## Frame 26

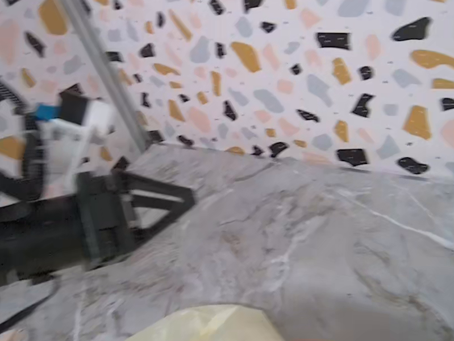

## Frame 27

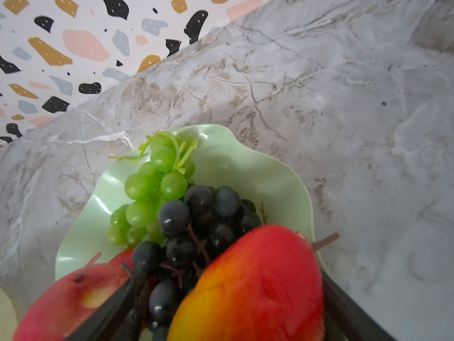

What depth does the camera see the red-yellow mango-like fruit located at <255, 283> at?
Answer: The scene depth at the red-yellow mango-like fruit located at <255, 283> is 6.5 cm.
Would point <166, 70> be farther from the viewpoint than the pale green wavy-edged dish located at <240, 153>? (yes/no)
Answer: Yes.
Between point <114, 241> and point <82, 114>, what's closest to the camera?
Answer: Between point <114, 241> and point <82, 114>, the one more in the foreground is point <114, 241>.
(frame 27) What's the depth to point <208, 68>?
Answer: The distance between the camera and point <208, 68> comes out to 27.1 cm.
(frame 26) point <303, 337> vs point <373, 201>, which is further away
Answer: Depth comparison of point <303, 337> and point <373, 201>: the farther is point <373, 201>.
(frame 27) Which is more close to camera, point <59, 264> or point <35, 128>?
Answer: Comparing point <59, 264> and point <35, 128>, the smaller distance from the camera belongs to point <59, 264>.
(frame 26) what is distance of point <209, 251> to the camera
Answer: The camera is separated from point <209, 251> by 59.7 cm.
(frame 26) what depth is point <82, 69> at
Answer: Point <82, 69> has a depth from the camera of 83.9 cm.
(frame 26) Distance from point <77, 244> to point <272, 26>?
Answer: The segment joining point <272, 26> and point <77, 244> has a length of 43.4 cm.
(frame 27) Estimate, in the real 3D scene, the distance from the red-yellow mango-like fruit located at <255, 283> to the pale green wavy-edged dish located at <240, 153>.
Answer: The red-yellow mango-like fruit located at <255, 283> and the pale green wavy-edged dish located at <240, 153> are 8.6 cm apart.
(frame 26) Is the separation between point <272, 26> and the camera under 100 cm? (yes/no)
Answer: Yes.
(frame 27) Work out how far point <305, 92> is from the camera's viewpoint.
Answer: The range from the camera to point <305, 92> is 20.3 cm.
